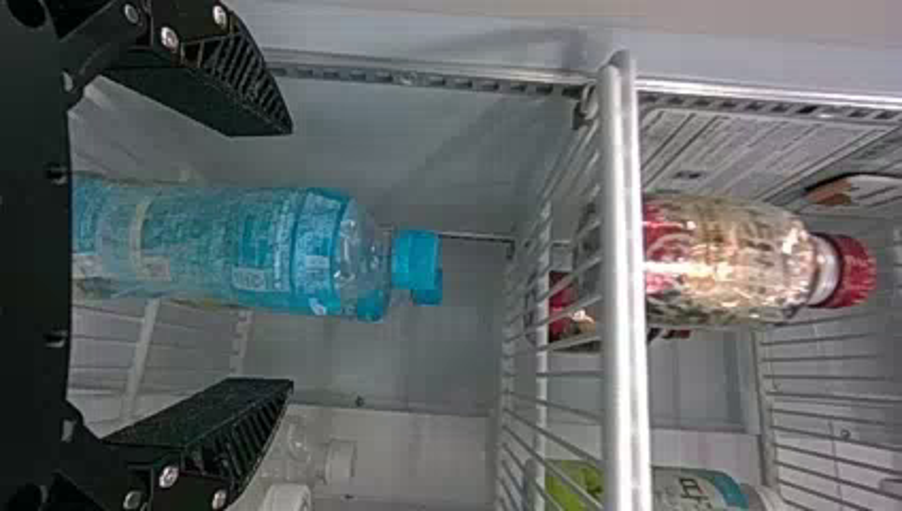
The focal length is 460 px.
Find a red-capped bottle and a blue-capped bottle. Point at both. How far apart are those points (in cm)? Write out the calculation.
Red-capped bottle: pixel (735, 258), depth: about 19.9 cm
Blue-capped bottle: pixel (249, 252), depth: about 21.2 cm
Offset in the image plane: about 21.6 cm
Depth offset = 21.2 - 19.9 = 1.3 cm
Total distance = sqrt(offset in the image plane^2 + depth offset^2) = sqrt(21.6^2 + 1.3^2) = 21.6 cm
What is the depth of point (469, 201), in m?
0.413
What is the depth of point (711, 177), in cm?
33.3
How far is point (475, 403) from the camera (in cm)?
50.0
